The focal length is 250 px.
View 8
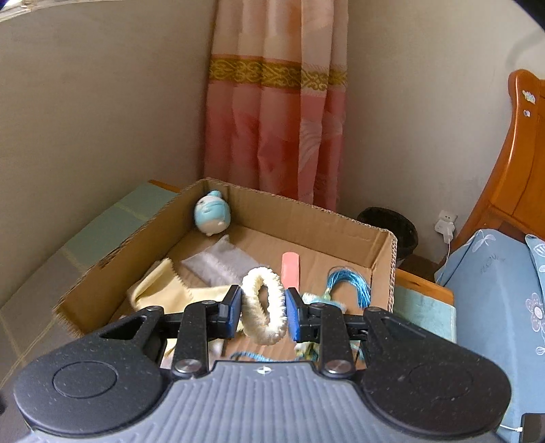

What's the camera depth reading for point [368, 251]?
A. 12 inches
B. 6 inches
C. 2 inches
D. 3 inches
A
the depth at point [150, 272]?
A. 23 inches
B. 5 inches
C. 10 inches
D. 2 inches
C
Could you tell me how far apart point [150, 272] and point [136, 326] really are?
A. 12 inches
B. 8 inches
B
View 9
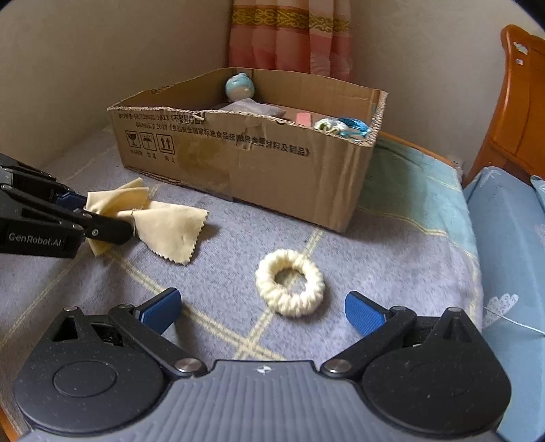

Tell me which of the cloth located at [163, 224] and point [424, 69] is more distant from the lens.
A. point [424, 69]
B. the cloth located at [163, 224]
A
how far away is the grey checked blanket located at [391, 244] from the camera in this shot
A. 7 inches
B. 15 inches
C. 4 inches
A
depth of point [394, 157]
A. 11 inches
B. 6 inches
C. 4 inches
A
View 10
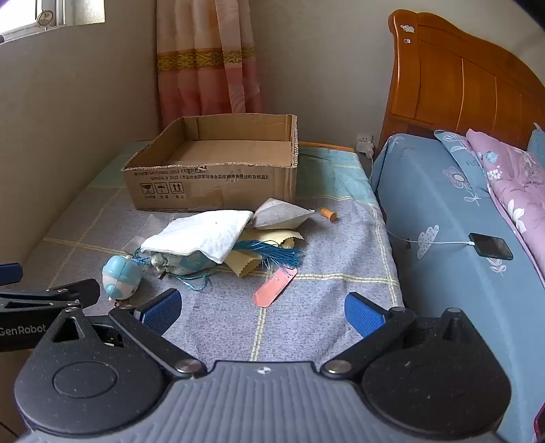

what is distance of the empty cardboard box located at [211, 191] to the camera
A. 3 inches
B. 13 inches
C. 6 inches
B
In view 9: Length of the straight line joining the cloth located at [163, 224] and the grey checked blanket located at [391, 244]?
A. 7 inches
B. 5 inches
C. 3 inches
A
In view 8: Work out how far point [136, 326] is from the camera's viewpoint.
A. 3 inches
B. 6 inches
A
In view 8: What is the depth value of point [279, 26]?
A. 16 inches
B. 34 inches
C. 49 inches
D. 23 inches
A
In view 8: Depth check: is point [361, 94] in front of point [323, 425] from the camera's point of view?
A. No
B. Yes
A
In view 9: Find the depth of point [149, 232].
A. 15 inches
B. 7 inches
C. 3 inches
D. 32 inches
B
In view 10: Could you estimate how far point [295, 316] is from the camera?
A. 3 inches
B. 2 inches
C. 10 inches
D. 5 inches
C
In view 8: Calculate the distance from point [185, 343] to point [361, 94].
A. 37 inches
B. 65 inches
A
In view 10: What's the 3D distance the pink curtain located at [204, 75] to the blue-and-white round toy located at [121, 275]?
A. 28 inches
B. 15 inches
A
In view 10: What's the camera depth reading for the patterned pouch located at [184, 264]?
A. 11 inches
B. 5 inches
A
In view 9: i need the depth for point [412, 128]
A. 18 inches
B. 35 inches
B
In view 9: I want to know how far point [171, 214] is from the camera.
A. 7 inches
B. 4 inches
A
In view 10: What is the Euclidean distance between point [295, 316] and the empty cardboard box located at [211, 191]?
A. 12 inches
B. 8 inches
B
